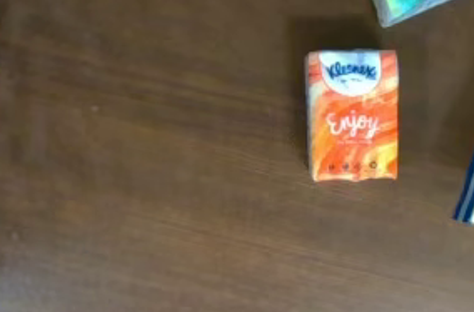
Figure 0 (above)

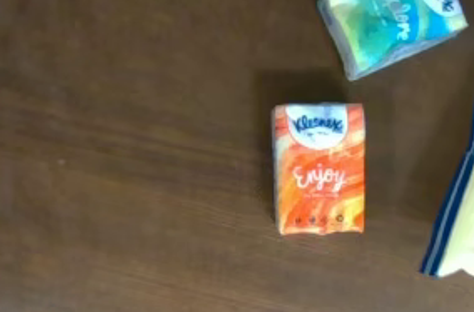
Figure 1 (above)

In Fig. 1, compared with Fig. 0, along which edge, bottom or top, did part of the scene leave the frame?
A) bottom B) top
A)
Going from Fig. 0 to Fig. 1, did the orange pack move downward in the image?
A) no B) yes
B)
